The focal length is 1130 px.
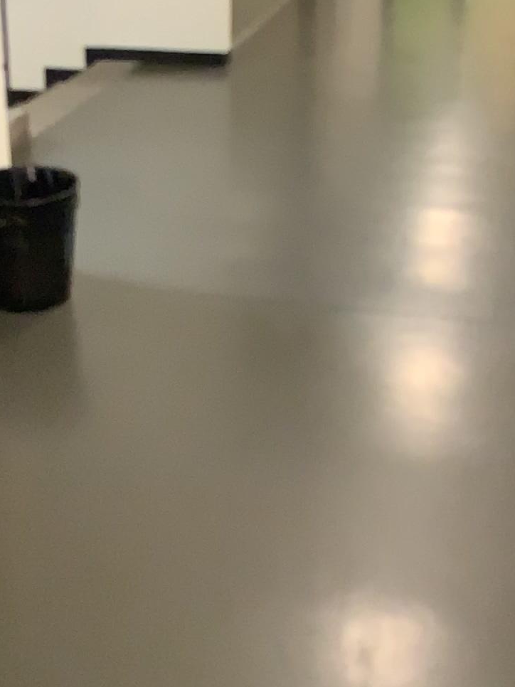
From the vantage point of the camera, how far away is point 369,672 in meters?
2.18

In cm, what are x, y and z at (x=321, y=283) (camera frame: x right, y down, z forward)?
(22, -21, 383)

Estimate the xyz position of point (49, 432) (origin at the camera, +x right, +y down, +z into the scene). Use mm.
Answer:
(-538, 228, 2955)

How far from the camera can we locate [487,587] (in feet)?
7.90

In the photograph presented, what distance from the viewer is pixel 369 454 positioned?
2875mm

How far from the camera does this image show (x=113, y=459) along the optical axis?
9.33 ft

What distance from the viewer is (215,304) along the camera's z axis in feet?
12.1

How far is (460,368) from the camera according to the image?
3279 mm

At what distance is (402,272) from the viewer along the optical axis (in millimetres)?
3900

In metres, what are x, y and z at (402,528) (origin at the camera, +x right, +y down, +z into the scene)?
(0.32, 0.41, 2.59)

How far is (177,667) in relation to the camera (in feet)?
7.20

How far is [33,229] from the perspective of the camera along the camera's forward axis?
3.50 m
